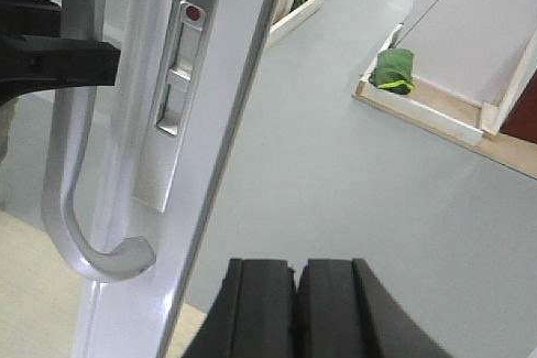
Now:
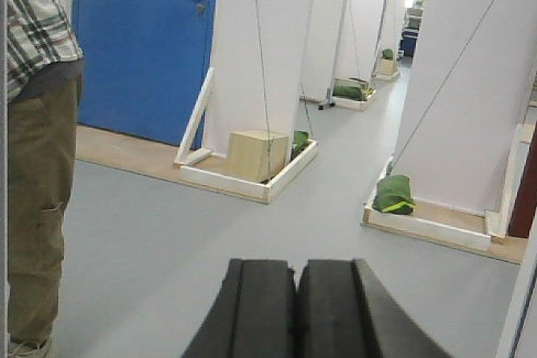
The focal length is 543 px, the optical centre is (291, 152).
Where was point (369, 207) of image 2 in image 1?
[364, 80]
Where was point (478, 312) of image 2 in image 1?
[452, 210]
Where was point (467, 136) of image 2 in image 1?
[487, 18]
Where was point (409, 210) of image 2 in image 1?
[406, 91]
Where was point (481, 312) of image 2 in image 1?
[455, 210]
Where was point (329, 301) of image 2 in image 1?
on the gripper
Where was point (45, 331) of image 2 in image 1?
out of view
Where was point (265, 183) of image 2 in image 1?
hidden
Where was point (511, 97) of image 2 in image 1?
out of view
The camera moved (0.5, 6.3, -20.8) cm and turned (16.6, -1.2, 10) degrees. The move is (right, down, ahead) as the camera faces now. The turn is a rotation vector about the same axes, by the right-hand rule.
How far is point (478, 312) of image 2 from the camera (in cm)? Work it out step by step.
Same point in image 1: (452, 210)
Lens distortion: small
With the camera's turn undone = (452, 210) rotated by (-16.6, 1.2, -10) degrees = (499, 346)
Disparity in y = 346 − 312 = 34 px
Pixels from centre = 346 − 152 = 194 px
Depth = (focal length × move down − pixels from centre × move ahead) / disparity = (543 × 6.3 − 194 × (-20.8)) / 34 = (3420.9 − (-4035.2)) / 34 = 7456.1 / 34 = 219.3 cm
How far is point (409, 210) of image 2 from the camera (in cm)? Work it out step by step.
Same point in image 1: (406, 91)
Lens distortion: small
With the camera's turn undone = (406, 91) rotated by (-16.6, 1.2, -10) degrees = (420, 228)
Disparity in y = 228 − 210 = 18 px
Pixels from centre = 228 − 152 = 76 px
Depth = (focal length × move down − pixels from centre × move ahead) / disparity = (543 × 6.3 − 76 × (-20.8)) / 18 = (3420.9 − (-1580.8)) / 18 = 5001.7 / 18 = 277.9 cm
